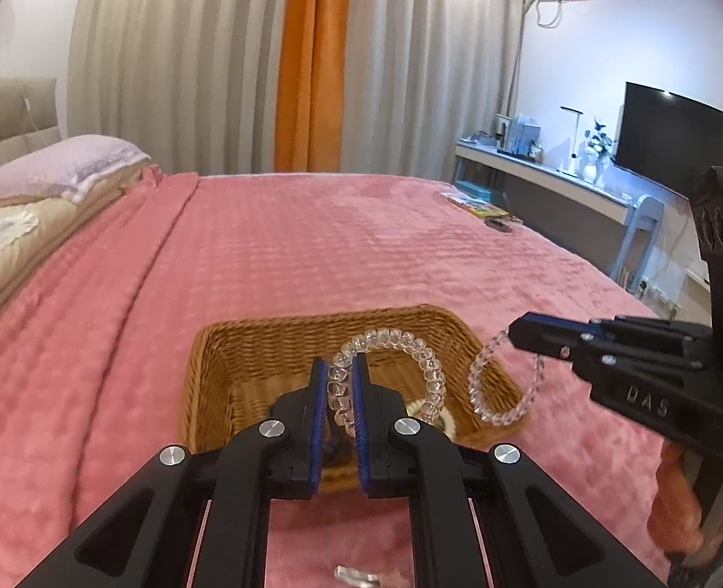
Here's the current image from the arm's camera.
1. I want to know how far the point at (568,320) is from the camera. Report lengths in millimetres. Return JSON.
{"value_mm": 152}
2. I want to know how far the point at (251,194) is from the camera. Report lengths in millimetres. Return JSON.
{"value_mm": 970}
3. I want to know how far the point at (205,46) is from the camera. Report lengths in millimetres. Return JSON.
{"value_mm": 1255}
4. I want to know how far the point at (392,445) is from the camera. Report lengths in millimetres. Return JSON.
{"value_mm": 77}
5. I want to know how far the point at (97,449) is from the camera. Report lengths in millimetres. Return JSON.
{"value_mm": 198}
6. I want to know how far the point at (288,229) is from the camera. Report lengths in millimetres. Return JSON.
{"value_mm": 711}
